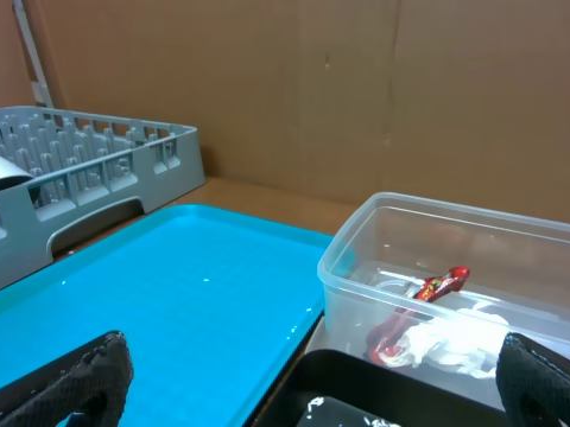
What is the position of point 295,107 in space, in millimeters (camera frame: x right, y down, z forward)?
(18, -174, 631)

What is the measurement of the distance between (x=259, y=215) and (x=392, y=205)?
0.260 m

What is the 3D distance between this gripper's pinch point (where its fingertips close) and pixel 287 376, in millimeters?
196

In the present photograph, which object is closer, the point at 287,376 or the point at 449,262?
the point at 287,376

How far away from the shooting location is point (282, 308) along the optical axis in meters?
0.394

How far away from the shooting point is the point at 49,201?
47.8 cm

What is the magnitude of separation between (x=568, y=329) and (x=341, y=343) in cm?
23.7

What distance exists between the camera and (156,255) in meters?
0.492

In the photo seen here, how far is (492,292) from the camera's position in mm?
392

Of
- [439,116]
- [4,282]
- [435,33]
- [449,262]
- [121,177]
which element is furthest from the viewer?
[121,177]

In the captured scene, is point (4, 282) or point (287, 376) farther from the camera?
point (4, 282)

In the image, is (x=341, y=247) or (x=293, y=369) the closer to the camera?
(x=293, y=369)

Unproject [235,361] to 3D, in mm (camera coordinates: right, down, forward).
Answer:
(-42, 127, 334)

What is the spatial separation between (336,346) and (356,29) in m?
0.440

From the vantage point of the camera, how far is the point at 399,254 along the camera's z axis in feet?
1.388

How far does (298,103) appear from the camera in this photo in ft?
2.054

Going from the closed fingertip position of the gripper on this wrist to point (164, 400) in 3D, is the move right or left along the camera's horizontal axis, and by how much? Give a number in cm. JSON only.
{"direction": "left", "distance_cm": 9.8}

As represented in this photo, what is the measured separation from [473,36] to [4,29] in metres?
0.980

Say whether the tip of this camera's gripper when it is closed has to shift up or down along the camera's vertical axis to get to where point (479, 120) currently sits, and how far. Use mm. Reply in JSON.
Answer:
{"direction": "up", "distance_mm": 162}

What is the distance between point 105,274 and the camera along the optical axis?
1.495ft

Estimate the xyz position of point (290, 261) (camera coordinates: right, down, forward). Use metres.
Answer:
(0.008, 0.059, 0.476)

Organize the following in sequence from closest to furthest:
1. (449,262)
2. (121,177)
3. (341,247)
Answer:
(341,247) → (449,262) → (121,177)

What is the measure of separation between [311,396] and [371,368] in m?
0.054

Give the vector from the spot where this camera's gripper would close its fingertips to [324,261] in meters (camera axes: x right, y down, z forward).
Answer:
(0.024, 0.002, 0.193)

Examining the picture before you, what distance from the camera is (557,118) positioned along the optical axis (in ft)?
1.519

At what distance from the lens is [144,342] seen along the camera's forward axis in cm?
35.6

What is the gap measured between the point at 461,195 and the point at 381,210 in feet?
0.748
